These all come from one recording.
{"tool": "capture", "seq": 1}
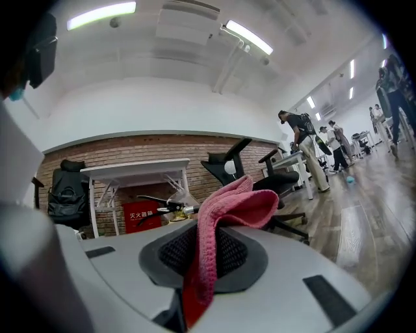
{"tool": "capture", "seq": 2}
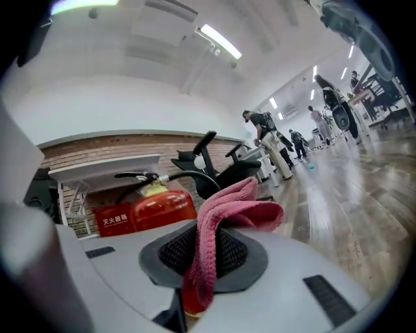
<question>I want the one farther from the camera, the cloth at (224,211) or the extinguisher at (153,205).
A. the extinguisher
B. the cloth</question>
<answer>A</answer>
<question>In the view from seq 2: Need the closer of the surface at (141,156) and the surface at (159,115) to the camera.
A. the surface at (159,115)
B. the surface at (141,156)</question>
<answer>B</answer>
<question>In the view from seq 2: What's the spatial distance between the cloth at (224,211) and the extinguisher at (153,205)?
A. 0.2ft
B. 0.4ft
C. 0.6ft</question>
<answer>B</answer>
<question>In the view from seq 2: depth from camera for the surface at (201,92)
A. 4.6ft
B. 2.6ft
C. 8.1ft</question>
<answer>C</answer>
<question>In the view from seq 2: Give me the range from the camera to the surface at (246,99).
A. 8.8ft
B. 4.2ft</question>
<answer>A</answer>
